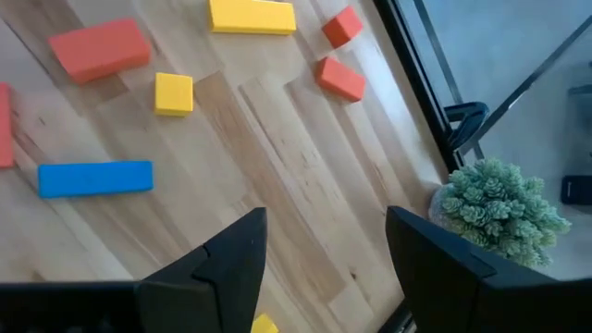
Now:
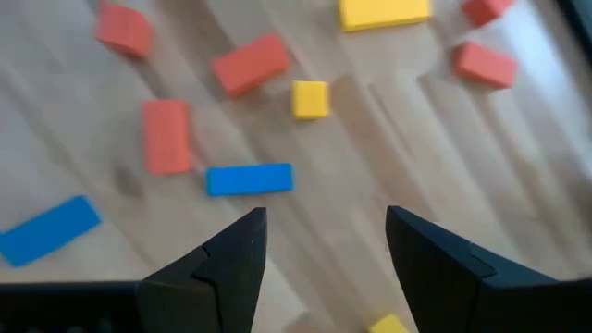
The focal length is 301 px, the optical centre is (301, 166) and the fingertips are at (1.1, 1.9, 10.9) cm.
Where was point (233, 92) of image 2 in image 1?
[78, 76]
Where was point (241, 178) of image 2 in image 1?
[87, 175]
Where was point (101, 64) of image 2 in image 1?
out of view
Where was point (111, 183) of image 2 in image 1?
out of view
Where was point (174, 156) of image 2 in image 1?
out of view
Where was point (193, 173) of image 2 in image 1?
[19, 171]
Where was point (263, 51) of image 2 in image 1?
[117, 34]
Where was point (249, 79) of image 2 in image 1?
[98, 64]
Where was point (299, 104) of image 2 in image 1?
[162, 97]
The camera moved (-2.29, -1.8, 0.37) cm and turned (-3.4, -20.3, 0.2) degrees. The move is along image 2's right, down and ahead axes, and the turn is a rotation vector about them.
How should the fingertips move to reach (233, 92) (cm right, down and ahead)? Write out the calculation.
In image 1: (78, 76)
Lens distortion: small, but there's too little parallax to triangulate reliably
Depth ~ 25.9 cm
Right of the camera = (x - centre x) * depth / focal length = (233 - 301) * 25.9 / 301 = -5.9 cm
Down from the camera = (y - centre y) * depth / focal length = (92 - 166) * 25.9 / 301 = -6.4 cm
Offset = (right, down, depth) - fingertips = (-5.9, -6.4, 25.9) - (1.1, 1.9, 10.9) = (-7.0, -8.3, 15.0) cm
Is that point where the fingertips would close? no
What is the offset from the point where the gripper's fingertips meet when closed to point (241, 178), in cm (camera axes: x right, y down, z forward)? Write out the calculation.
In image 1: (87, 175)
Lens distortion: small, but there's too little parallax to triangulate reliably
Depth ~ 27.3 cm
Right of the camera = (x - centre x) * depth / focal length = (241 - 301) * 27.3 / 301 = -5.4 cm
Down from the camera = (y - centre y) * depth / focal length = (178 - 166) * 27.3 / 301 = 1.1 cm
Offset = (right, down, depth) - fingertips = (-5.4, 1.1, 27.3) - (1.1, 1.9, 10.9) = (-6.5, -0.8, 16.4) cm
Is that point where the fingertips would close? no
